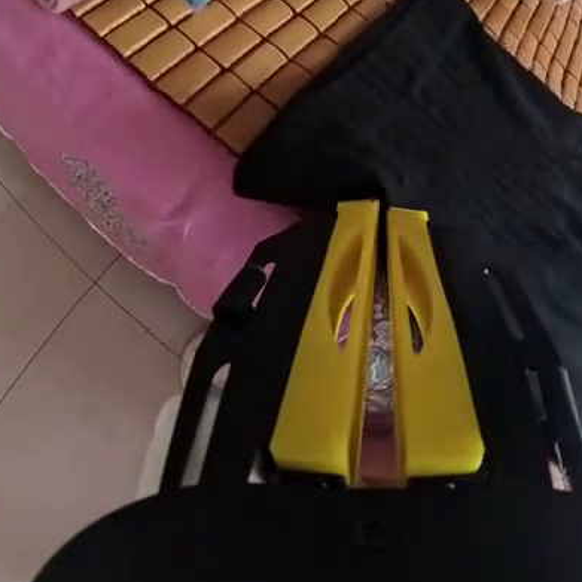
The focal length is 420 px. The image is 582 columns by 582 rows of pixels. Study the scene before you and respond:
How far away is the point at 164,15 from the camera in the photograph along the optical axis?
24.7 cm

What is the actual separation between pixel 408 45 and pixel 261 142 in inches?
6.42

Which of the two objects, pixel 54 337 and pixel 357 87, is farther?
pixel 54 337

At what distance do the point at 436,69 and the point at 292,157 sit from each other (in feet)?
0.529

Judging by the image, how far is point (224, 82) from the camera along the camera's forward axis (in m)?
0.253

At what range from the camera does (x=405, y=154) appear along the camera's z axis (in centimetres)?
27.4

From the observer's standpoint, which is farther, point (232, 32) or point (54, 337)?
point (54, 337)

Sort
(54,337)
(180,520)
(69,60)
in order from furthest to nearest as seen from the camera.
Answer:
(54,337) > (69,60) > (180,520)

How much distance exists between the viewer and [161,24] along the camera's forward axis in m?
0.246

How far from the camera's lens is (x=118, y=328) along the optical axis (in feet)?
2.431

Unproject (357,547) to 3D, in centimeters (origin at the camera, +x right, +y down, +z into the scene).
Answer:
(0.7, 3.5, 5.2)

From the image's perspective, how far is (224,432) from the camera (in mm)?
73

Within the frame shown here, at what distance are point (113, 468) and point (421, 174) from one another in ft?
2.345

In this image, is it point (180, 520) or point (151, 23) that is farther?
point (151, 23)

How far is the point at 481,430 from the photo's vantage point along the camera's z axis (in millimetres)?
65

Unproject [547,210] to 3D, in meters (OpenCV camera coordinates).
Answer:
(0.217, -0.063, 0.308)

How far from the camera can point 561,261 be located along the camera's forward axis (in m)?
0.309

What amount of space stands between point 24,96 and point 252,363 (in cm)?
31.9

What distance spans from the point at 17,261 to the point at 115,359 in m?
0.250

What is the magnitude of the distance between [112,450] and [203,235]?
23.54 inches

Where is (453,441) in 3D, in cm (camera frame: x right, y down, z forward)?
(2.6, 2.6, 6.5)

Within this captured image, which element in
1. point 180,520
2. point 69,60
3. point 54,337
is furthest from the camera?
point 54,337

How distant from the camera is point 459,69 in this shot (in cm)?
30.5
